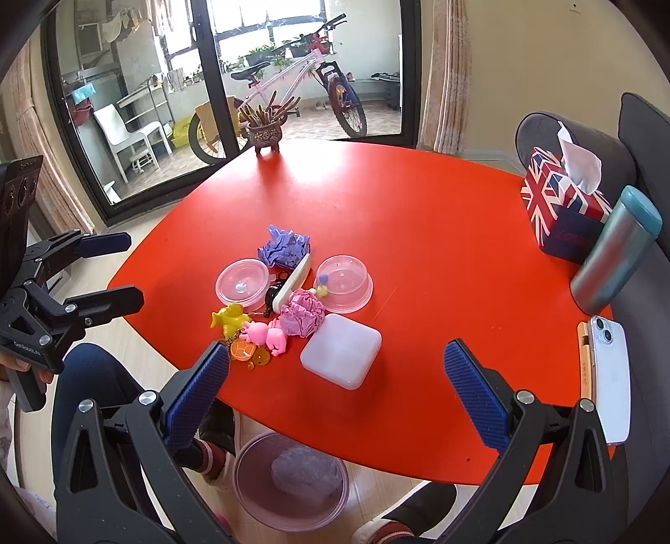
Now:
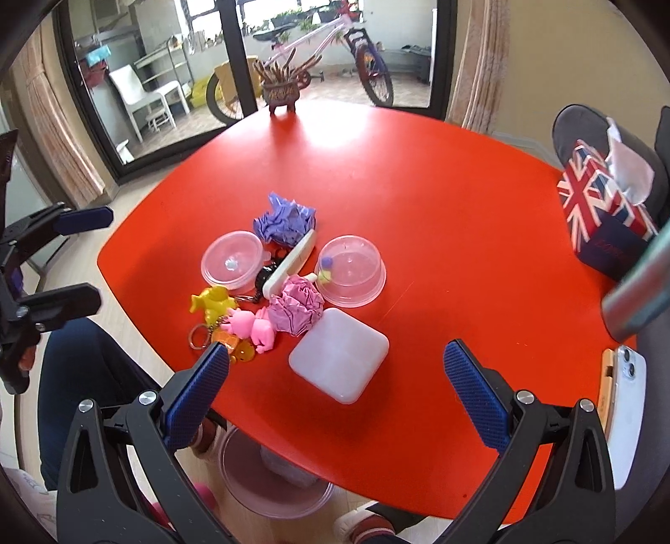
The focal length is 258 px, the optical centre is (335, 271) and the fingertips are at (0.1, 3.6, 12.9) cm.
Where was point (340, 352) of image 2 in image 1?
[342, 348]
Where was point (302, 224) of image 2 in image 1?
[300, 250]
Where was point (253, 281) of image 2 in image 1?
[262, 299]
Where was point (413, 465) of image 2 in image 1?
[413, 435]
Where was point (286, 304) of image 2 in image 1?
[295, 311]
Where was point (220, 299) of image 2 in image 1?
[236, 315]
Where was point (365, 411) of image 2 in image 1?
[367, 394]
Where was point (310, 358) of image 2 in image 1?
[317, 355]
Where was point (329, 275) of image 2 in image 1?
[326, 288]
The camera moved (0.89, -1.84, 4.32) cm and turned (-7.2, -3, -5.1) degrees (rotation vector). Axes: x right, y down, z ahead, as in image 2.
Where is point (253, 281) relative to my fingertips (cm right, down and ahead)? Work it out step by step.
Match in image 1: (262, 299)
Lens distortion: small
With the camera's turn undone = (262, 299) rotated by (7.2, 3, 5.1) degrees = (276, 260)
Disparity in x = 276 - 253 = 23 px
Pixels from centre = 276 - 335 = -59 px
Depth = (focal length * move right - pixels from centre * move ahead) / disparity = (258 * 0.89 - (-59) * 4.32) / 23 = (229.62 - (-254.88)) / 23 = 484.5 / 23 = 21.1 cm
Right of the camera ≈ -6.9 cm
Down from the camera ≈ 0.8 cm
Offset = (right, down, depth) - fingertips = (-6.9, 0.8, 21.1) - (0.1, 3.6, 12.9) = (-7.0, -2.8, 8.2) cm
Between the fingers? no
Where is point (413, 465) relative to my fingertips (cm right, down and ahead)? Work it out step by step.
Match in image 1: (413, 435)
Lens distortion: too large to triangulate
Estimated depth ≈ 13.1 cm
Right of the camera ≈ 5.3 cm
Down from the camera ≈ 13.0 cm
Offset = (right, down, depth) - fingertips = (5.3, 13.0, 13.1) - (0.1, 3.6, 12.9) = (5.2, 9.4, 0.2) cm
Between the fingers? no
